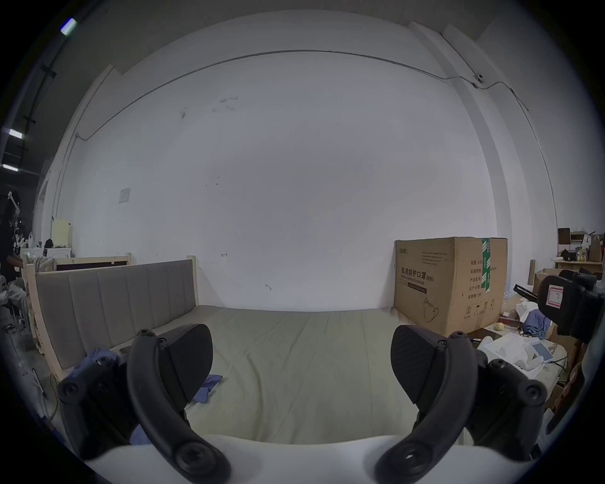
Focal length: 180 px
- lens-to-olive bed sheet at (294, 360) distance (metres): 0.60
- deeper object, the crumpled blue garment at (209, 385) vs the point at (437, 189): point at (437, 189)
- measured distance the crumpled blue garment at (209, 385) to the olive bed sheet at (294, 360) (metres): 0.34
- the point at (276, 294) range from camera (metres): 1.23
